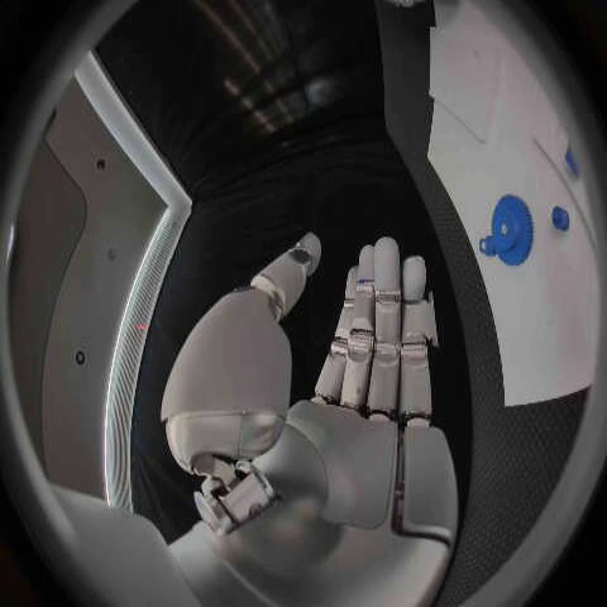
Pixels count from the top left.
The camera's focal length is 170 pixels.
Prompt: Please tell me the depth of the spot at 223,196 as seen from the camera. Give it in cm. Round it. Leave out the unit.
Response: 117

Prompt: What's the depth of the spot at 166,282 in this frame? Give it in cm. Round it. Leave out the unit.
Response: 118

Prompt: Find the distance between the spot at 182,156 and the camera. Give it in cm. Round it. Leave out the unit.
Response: 102

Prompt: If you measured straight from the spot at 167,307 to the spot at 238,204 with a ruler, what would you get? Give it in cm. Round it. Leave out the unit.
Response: 83

